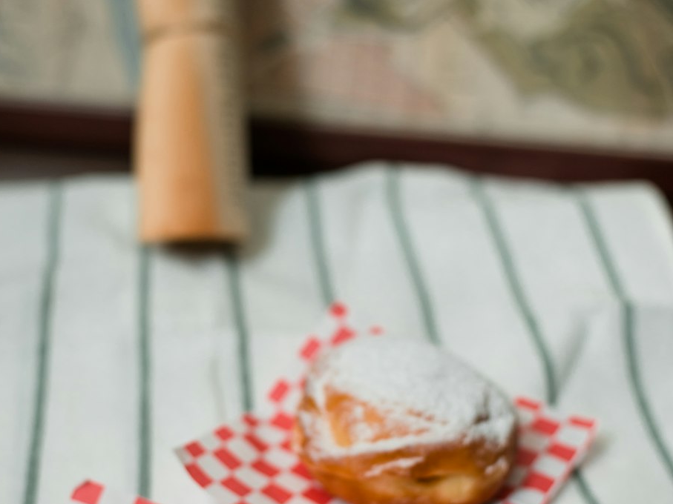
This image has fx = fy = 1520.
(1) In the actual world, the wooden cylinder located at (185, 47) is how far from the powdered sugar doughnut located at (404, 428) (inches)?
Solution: ~11.1 inches.
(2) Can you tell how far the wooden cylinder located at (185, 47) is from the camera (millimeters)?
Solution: ~807 millimeters.
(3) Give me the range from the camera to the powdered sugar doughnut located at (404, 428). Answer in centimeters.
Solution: ~63.0 centimeters.
